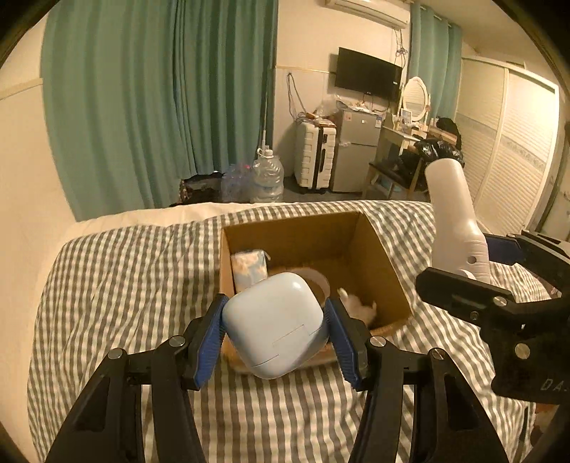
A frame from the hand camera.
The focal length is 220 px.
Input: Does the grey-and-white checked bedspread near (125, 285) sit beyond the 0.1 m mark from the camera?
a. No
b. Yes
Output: b.
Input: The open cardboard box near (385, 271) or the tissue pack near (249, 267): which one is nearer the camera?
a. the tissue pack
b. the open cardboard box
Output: b.
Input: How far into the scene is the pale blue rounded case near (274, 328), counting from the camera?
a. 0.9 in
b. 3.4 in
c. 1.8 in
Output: b.
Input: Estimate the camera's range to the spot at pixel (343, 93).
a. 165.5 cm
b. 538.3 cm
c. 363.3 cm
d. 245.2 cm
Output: a.
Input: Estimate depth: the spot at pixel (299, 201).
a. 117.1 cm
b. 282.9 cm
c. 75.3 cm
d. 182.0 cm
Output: d.
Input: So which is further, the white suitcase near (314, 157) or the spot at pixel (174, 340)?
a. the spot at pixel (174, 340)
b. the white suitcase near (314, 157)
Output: b.
